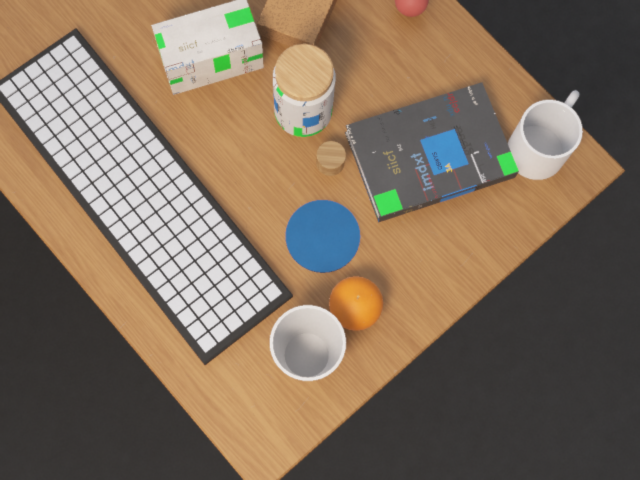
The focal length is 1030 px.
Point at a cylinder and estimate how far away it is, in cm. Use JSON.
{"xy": [330, 158], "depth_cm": 123.3}
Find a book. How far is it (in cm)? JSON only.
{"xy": [430, 151], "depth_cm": 124.2}
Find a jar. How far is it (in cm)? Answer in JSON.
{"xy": [303, 90], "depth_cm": 115.1}
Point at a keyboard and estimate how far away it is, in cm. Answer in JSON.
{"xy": [142, 196], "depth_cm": 122.9}
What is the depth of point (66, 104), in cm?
125.3
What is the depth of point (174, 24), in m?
1.22
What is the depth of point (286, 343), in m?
1.19
